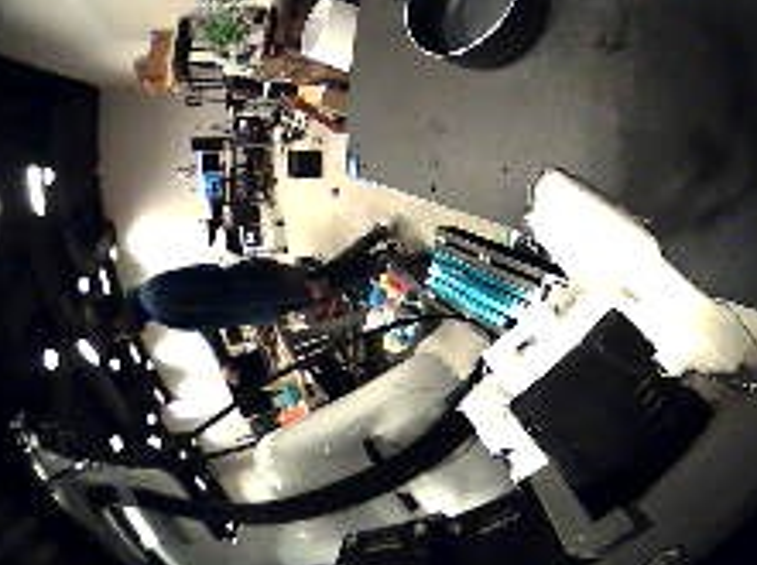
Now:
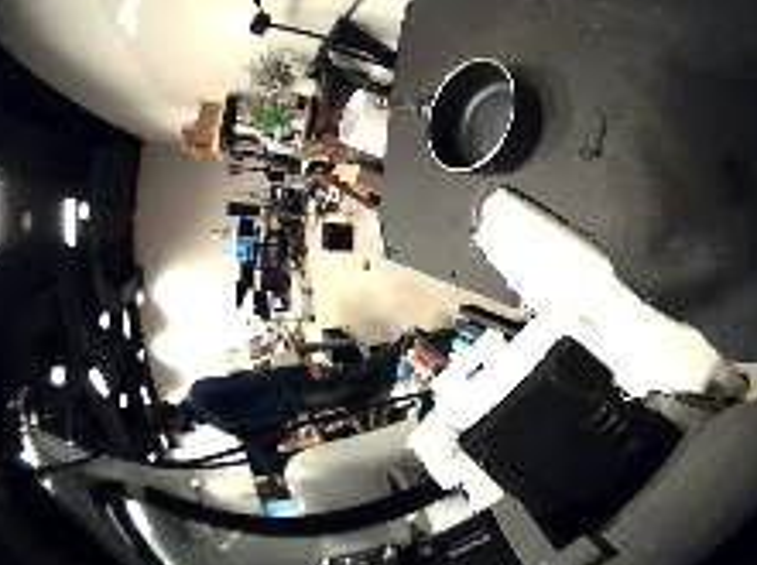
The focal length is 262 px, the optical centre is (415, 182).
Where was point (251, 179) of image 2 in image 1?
[212, 111]
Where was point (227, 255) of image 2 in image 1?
[195, 193]
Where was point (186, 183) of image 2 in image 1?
[146, 124]
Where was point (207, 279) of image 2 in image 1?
[178, 221]
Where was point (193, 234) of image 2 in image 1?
[159, 177]
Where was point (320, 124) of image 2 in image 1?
[279, 38]
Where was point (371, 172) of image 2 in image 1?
[337, 91]
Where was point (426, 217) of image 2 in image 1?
[401, 125]
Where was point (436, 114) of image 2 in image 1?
out of view
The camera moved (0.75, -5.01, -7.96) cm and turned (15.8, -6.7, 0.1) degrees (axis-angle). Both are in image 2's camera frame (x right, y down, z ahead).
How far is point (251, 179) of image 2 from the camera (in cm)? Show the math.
In image 1: (212, 111)
Lens distortion: too large to triangulate
Depth by eye ≈ 540.6 cm
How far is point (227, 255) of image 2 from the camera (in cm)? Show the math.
In image 1: (195, 193)
Lens distortion: too large to triangulate
Depth by eye ≈ 490.2 cm
